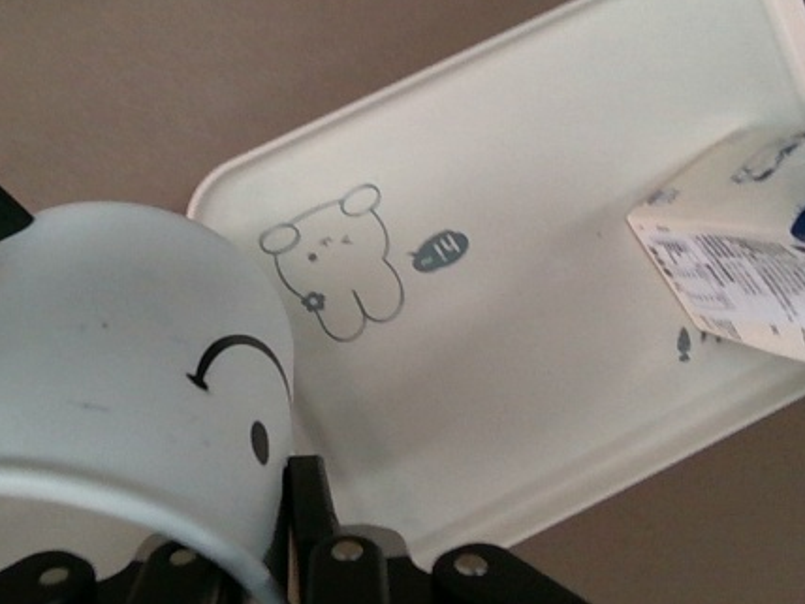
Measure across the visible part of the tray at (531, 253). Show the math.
Physical size ≈ 22.4 cm
Edge pixels: (470, 50), (665, 467)
Size in the image = √((665 - 470)² + (467 - 50)²) = 460 px
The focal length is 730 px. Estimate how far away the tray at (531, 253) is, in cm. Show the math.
Distance = focal length · physical size / size in the image = 730 · 22.4 / 460 = 35.5 cm
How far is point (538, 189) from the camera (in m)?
0.34
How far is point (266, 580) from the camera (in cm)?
12.2
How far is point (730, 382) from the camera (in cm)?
35.7
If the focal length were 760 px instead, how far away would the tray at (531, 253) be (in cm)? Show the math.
Distance = focal length · physical size / size in the image = 760 · 22.4 / 460 = 37.0 cm
